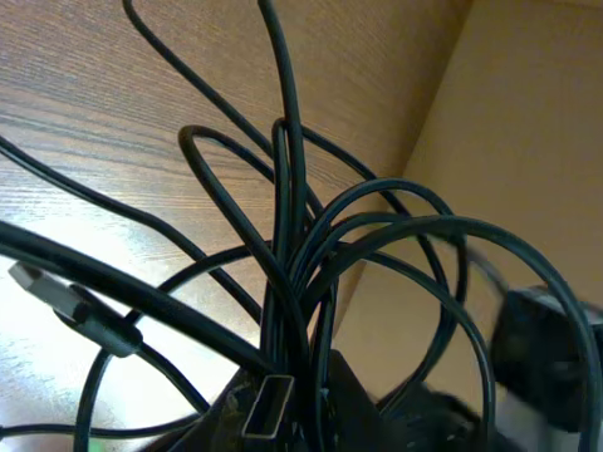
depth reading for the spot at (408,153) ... 0.78 m
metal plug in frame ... YES
